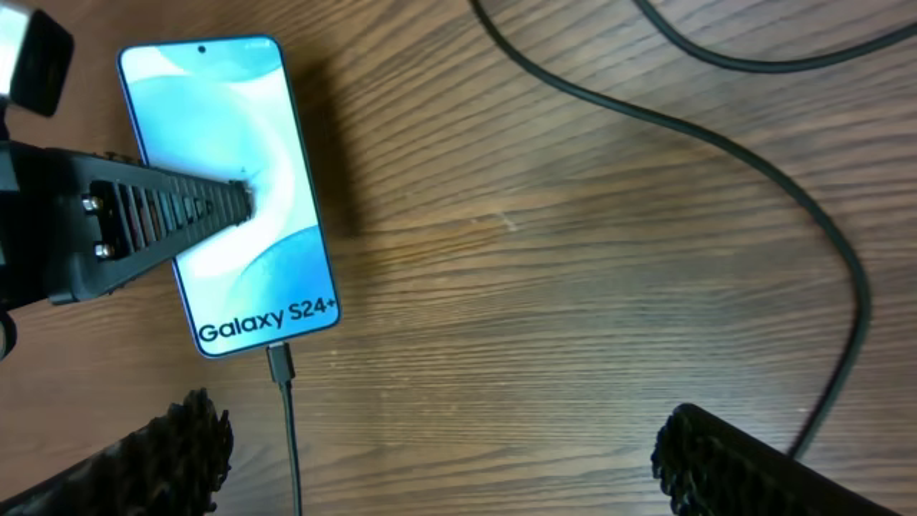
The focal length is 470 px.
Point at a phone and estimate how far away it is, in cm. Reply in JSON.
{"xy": [208, 95], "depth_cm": 22.6}
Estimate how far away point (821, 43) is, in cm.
19.2
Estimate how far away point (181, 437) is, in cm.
7.7
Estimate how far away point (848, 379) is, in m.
0.221
